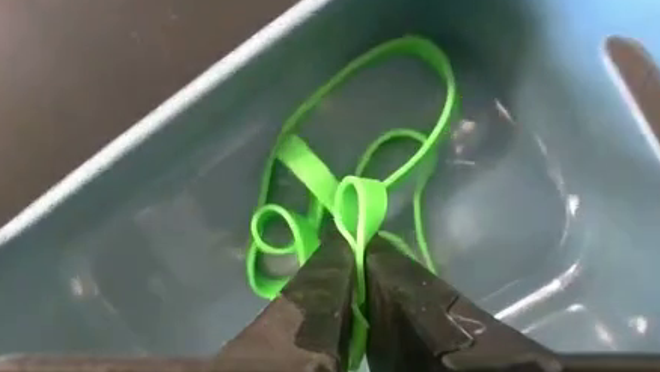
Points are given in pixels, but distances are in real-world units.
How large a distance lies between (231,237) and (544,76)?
9.1 centimetres

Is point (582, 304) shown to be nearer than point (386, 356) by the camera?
No

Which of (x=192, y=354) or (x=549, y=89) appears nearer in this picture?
(x=549, y=89)

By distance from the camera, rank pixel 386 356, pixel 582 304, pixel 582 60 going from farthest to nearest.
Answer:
pixel 582 304 > pixel 582 60 > pixel 386 356

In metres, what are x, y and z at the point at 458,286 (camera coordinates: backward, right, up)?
(-0.133, 0.034, -0.027)

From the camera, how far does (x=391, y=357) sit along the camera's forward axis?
7.8 centimetres

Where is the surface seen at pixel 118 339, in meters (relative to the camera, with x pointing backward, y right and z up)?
(-0.141, -0.062, -0.045)

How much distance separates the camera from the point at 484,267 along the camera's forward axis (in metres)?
0.132

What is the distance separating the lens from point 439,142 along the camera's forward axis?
12.4cm

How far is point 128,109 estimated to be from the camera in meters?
0.129

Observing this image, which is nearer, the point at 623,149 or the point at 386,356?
the point at 386,356

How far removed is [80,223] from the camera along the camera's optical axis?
136 mm

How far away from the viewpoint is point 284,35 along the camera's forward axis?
117 millimetres

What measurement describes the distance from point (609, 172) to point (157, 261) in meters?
0.123

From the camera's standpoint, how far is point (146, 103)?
0.128 metres

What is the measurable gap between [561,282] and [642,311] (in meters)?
0.023

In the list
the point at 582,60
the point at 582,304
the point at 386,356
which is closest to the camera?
the point at 386,356

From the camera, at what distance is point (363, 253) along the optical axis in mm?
95

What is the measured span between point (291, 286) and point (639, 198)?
9.8 cm

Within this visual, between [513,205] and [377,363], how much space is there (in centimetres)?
6.2

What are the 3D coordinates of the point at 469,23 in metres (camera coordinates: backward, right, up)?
(-0.117, 0.033, 0.039)

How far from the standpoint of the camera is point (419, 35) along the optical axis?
11.9 cm

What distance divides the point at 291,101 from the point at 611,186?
0.084 m
